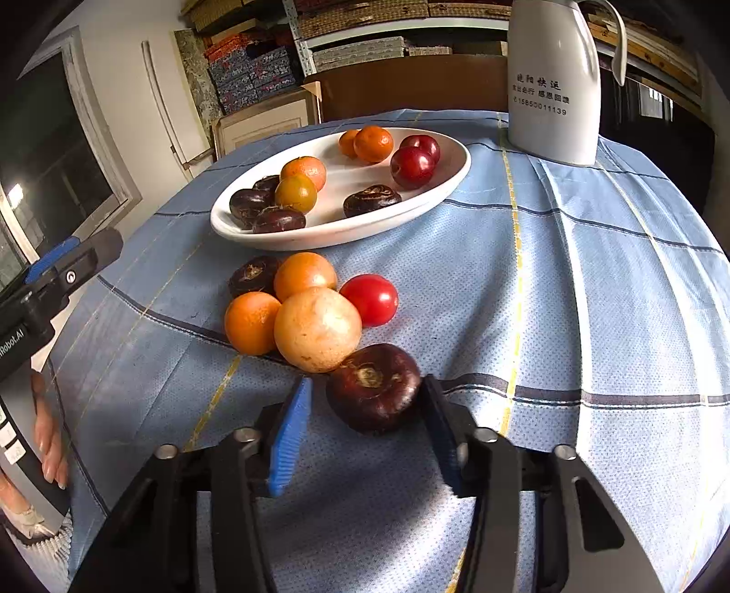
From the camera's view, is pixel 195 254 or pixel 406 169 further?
pixel 195 254

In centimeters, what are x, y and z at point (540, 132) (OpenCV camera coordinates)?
(22.2, -22.8, 25.4)

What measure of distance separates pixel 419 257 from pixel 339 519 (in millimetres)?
161

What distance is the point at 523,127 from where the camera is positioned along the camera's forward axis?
0.273 m

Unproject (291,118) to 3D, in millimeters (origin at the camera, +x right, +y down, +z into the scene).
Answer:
(-334, -853, 1003)

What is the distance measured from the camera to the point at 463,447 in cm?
7.2

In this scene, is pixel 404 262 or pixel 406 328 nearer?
pixel 406 328

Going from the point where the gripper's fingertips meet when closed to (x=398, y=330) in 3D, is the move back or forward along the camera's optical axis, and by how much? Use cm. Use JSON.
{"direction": "forward", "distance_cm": 2.3}

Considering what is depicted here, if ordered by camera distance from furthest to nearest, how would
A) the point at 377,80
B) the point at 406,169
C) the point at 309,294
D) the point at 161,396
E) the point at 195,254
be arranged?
the point at 377,80 > the point at 195,254 > the point at 406,169 > the point at 161,396 > the point at 309,294

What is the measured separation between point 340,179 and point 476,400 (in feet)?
0.861

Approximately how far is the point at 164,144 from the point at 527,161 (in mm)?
1507

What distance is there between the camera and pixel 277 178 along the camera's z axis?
26.7cm

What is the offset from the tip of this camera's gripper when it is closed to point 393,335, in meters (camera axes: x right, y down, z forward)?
(0.013, -0.023, 0.022)

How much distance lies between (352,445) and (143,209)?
144.4 cm

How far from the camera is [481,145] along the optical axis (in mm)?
307

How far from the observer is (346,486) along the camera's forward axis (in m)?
0.103

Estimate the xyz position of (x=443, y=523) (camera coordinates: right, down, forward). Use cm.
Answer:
(3.0, 8.4, 8.4)

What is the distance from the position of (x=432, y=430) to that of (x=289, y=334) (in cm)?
7.2

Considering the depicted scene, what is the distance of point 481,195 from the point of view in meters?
0.225

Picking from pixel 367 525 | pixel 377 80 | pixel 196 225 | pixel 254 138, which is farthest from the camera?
pixel 254 138

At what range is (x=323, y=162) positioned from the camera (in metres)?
0.325

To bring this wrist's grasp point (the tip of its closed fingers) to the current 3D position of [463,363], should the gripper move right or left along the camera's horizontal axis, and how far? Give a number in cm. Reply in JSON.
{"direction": "right", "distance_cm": 4.6}

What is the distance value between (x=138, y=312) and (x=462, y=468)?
0.310 meters

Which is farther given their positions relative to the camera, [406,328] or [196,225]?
[196,225]

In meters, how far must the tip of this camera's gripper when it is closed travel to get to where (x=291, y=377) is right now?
0.045

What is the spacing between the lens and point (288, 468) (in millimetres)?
76

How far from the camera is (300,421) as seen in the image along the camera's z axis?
0.100m
